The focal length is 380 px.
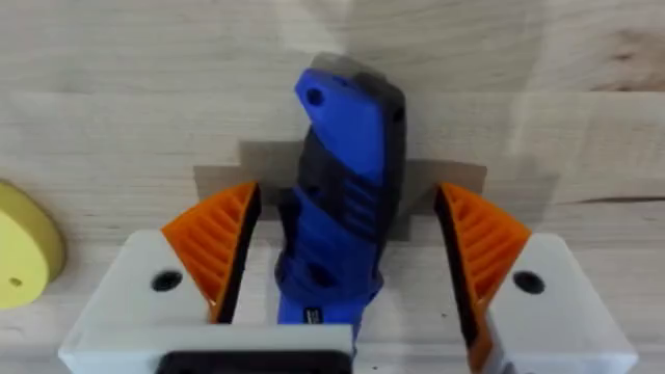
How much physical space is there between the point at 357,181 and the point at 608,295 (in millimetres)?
200

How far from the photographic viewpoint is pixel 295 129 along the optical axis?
0.193 m

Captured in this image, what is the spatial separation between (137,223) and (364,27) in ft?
0.546

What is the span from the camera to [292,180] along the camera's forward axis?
0.206 m

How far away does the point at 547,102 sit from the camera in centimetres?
18.5

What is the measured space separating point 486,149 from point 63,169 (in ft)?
0.738

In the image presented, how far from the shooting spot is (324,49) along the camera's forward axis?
6.86 inches

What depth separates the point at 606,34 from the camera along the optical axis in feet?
0.560

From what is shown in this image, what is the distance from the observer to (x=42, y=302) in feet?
0.824

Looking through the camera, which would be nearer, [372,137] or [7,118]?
[372,137]

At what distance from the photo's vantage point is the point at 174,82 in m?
0.182

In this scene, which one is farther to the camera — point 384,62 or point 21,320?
point 21,320

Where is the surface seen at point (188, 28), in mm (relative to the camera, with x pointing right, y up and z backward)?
(-67, 69, -171)

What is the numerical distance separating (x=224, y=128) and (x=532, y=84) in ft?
0.498

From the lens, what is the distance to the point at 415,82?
18.1 cm

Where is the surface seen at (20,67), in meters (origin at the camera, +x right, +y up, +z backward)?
(-0.149, 0.054, -0.179)

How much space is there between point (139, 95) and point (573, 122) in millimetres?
214

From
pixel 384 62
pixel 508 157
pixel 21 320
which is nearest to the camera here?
pixel 384 62

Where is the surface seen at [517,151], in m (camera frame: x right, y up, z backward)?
(0.094, 0.016, -0.198)

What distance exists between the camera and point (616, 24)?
0.553 ft

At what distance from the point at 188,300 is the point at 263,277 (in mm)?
100

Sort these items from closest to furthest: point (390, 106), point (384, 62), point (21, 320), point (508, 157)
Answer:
1. point (390, 106)
2. point (384, 62)
3. point (508, 157)
4. point (21, 320)

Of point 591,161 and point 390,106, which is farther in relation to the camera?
point 591,161
